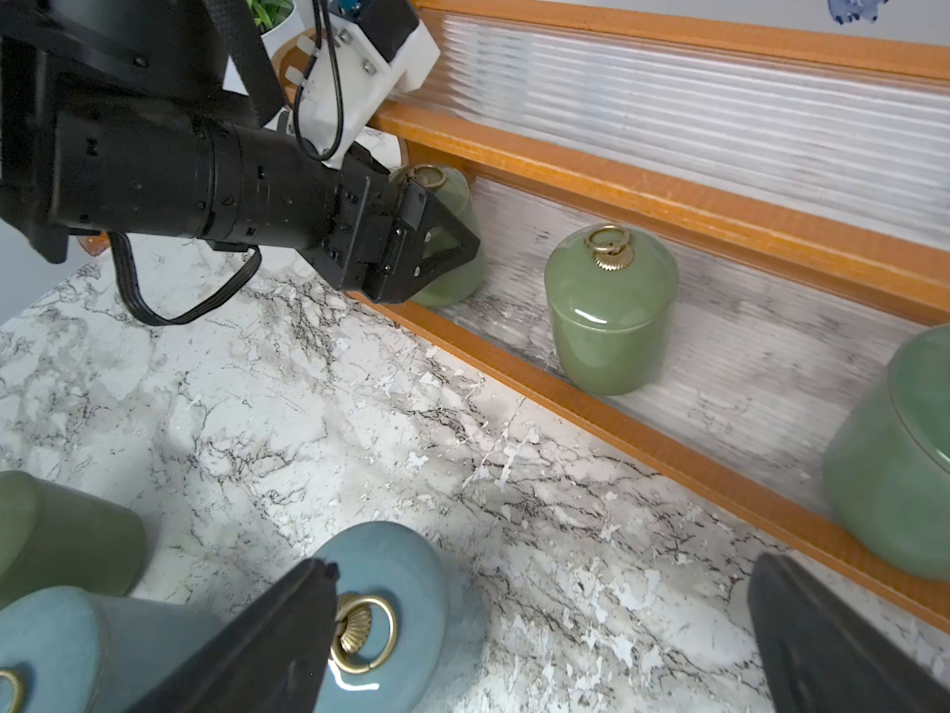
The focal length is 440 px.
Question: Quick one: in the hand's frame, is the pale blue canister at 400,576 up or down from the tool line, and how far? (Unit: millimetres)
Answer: 77 millimetres down

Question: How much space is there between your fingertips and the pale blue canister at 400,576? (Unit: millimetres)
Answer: 114 millimetres

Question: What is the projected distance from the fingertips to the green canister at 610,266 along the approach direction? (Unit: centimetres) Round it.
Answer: 16 centimetres

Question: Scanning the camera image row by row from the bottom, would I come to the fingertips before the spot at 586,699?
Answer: no

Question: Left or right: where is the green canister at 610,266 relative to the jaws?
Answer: right

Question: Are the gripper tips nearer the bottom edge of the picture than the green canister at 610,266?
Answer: yes

